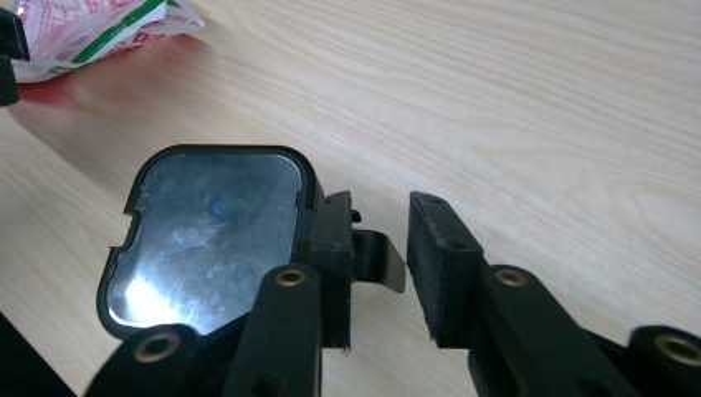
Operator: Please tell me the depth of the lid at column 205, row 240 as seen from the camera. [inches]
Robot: 5.0
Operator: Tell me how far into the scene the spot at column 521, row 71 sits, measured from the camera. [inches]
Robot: 9.2
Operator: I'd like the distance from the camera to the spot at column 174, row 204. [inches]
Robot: 5.3
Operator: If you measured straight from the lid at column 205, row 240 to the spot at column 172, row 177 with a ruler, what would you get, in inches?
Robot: 1.2
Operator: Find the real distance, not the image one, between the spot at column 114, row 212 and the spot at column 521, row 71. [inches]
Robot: 11.3
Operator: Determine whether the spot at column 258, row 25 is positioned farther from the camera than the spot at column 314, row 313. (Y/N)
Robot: Y
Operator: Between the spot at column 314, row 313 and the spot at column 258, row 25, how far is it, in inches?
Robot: 11.0
